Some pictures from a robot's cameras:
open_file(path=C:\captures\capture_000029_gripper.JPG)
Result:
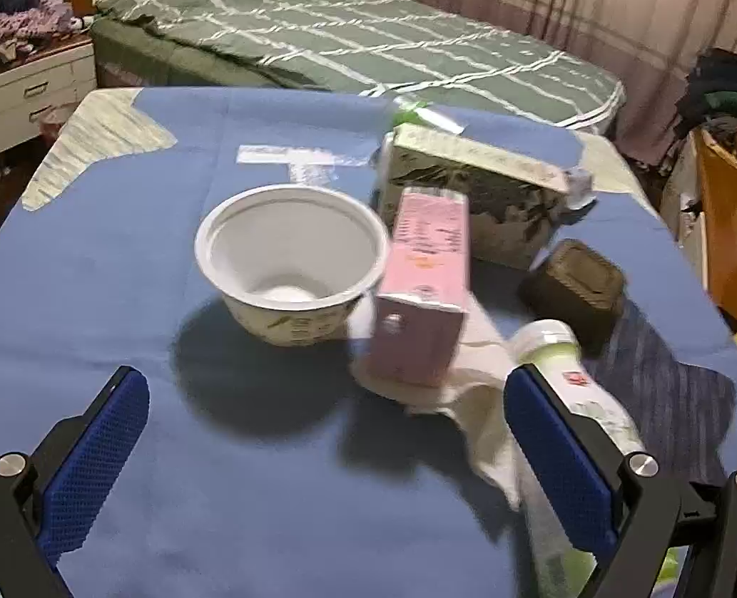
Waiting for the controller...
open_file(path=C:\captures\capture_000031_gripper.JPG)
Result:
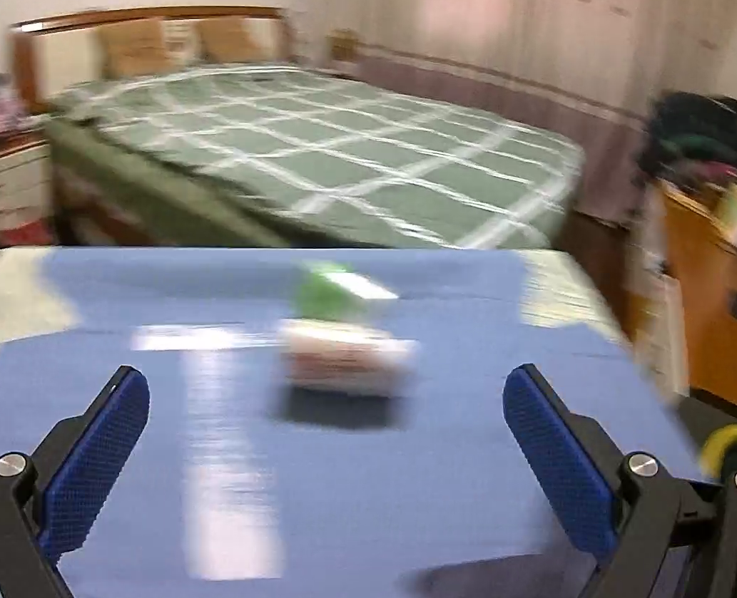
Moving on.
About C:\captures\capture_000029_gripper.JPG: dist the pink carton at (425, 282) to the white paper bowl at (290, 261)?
That's roughly 9.9 cm.

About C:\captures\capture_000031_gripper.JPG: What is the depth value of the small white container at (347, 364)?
28.2 cm.

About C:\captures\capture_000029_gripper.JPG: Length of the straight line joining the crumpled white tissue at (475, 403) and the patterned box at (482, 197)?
roughly 13.9 cm

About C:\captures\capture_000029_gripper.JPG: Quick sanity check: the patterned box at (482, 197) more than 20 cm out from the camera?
yes

